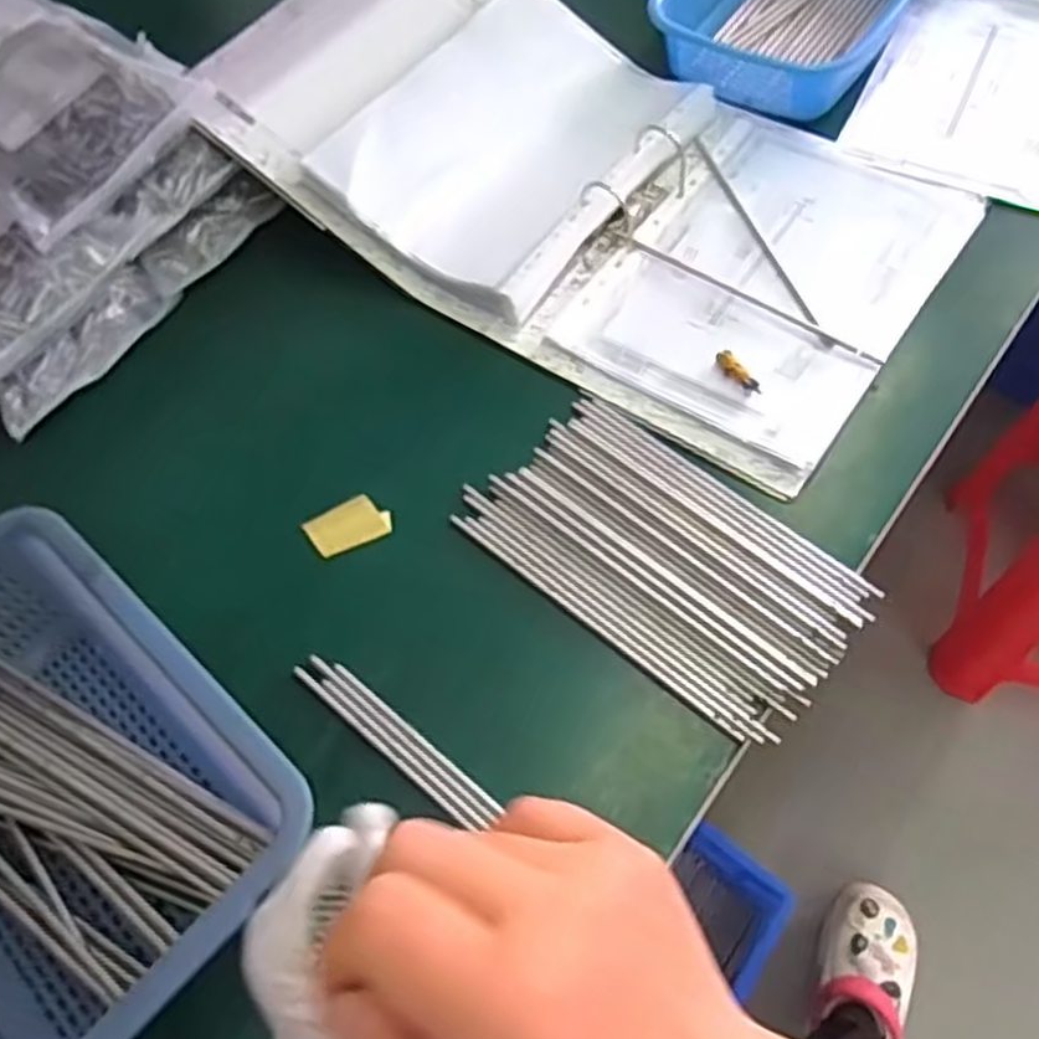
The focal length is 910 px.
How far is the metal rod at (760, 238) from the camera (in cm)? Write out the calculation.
Endpoints: (696, 138), (820, 333)
Actual size ~ 19.3 cm
Size in the image = sqrt((820 - 696)**2 + (333 - 138)**2) = 231 px
Distance from the camera = focal length * actual size / size in the image = 910 * 19.3 / 231 = 76.0 cm
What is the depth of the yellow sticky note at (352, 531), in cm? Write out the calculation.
Endpoints: (311, 546), (389, 511)
Actual size ~ 6.0 cm
Size in the image = sqrt((389 - 311)**2 + (546 - 511)**2) = 85 px
Distance from the camera = focal length * actual size / size in the image = 910 * 6.0 / 85 = 64.2 cm
